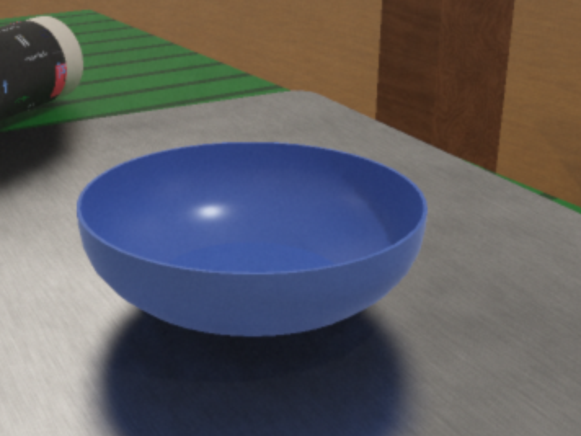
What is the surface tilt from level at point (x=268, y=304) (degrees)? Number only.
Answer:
78
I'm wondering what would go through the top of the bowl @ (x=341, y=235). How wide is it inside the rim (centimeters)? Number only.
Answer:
11.1
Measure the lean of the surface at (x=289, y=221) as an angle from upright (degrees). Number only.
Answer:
54
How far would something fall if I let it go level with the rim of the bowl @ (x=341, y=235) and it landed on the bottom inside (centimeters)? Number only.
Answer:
3.2
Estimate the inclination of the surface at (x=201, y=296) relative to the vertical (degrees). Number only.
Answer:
8
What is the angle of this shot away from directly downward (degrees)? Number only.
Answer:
67
